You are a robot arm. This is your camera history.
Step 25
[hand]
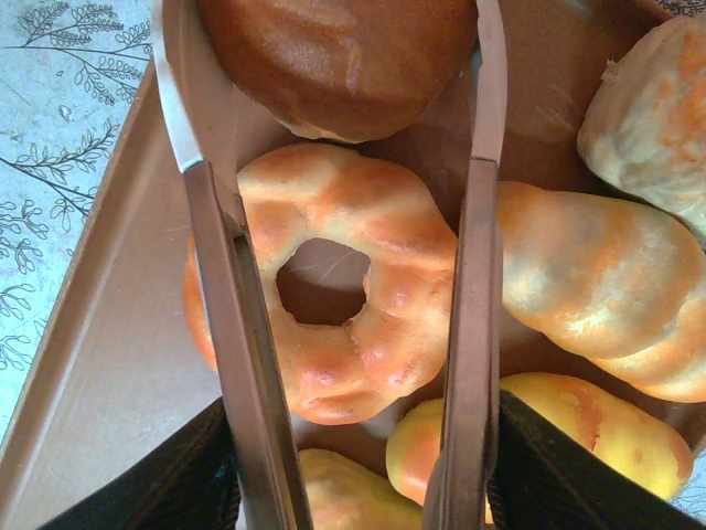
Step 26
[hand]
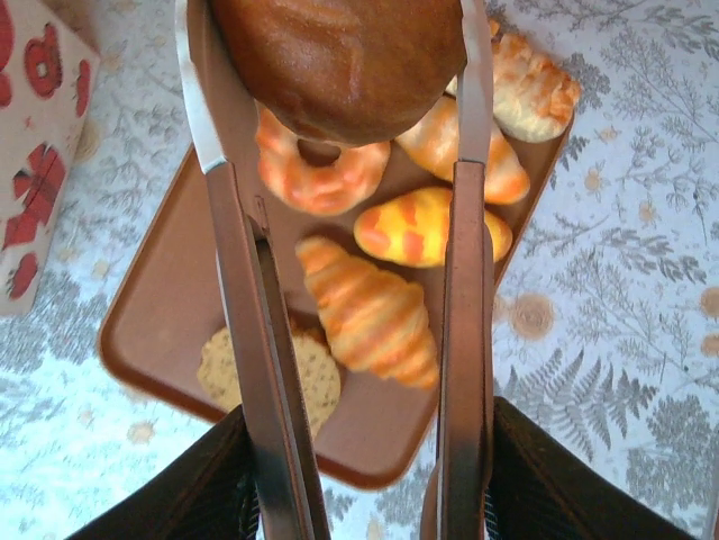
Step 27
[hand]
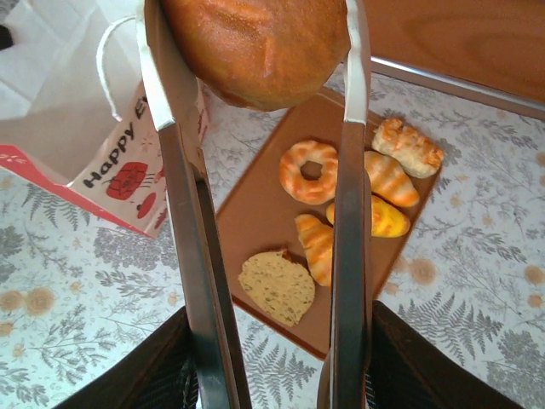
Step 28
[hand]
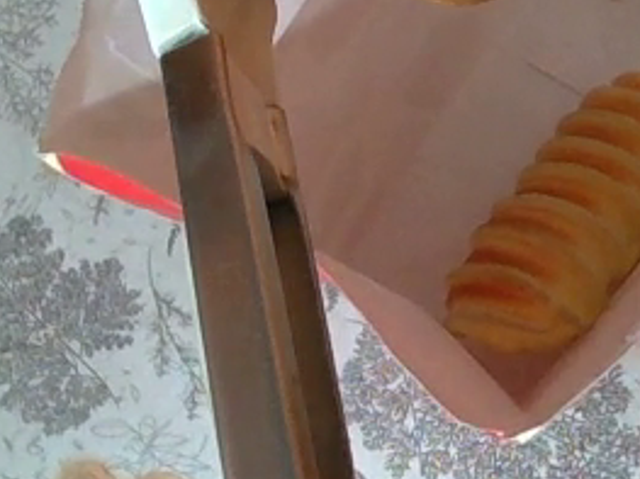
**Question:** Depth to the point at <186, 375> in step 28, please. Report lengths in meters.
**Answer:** around 0.470 m

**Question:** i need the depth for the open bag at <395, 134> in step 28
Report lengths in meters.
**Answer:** around 0.437 m

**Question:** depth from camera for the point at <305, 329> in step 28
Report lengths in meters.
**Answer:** around 0.095 m

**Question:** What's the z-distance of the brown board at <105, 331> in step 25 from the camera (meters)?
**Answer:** around 0.176 m

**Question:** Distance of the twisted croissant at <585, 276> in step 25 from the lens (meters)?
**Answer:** around 0.142 m

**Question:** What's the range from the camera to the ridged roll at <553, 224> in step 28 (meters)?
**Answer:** around 0.371 m

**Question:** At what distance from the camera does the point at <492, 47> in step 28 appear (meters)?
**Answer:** around 0.431 m

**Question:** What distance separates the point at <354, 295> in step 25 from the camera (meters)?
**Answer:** around 0.175 m

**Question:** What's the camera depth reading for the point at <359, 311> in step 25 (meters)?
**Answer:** around 0.176 m

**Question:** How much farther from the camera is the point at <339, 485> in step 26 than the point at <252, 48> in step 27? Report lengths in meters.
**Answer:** 0.249 m

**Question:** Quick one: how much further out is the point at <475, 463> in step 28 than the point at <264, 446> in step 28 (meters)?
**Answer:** around 0.333 m

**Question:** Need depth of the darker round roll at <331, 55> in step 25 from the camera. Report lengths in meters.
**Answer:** around 0.115 m

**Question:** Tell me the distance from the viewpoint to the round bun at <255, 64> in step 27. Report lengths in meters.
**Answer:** around 0.117 m

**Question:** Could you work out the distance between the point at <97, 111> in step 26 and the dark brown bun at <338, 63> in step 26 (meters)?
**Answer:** around 0.315 m

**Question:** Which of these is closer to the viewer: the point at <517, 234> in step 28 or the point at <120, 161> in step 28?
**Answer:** the point at <120, 161> in step 28

